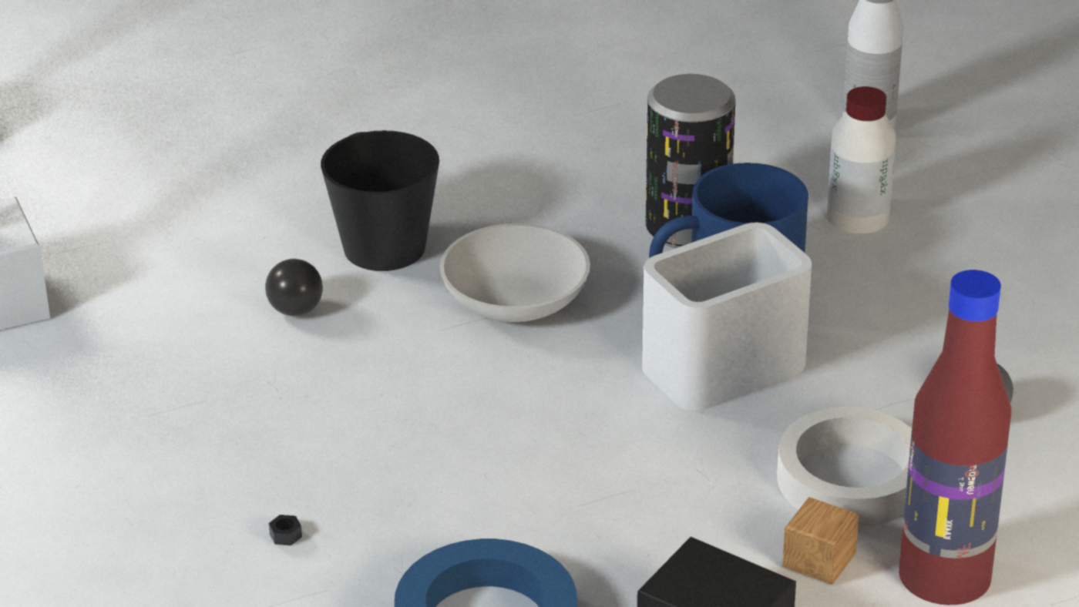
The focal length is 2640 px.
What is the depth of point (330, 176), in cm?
199.8
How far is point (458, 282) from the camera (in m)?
1.97
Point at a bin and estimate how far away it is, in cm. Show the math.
Position in the image: (725, 316)
Edges: (725, 401), (728, 230)
Apparent span = √((728 - 725)² + (401 - 230)²) = 171 px
Real span ≈ 12.2 cm
Distance = focal length × real span / apparent span = 2640 × 12.2 / 171 = 188.4 cm
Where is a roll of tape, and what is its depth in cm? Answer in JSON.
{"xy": [852, 433], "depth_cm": 182.3}
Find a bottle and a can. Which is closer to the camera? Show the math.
Bottle: pixel (957, 454), depth ≈ 162.2 cm
Can: pixel (684, 145), depth ≈ 196.7 cm
Compare the depths: 162.2 < 196.7
Answer: bottle
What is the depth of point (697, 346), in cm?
182.9
